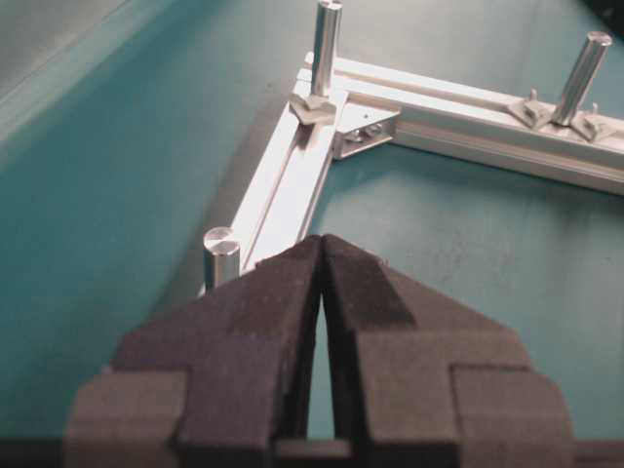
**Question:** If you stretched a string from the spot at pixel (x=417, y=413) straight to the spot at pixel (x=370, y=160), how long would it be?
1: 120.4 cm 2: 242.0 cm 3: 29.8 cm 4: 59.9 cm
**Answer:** 3

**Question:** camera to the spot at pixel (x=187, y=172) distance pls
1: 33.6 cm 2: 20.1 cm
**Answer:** 1

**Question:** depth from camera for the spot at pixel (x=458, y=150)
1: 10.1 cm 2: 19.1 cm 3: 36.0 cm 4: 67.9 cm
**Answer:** 3

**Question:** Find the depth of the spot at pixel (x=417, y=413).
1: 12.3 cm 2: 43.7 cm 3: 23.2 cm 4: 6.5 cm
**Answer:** 4

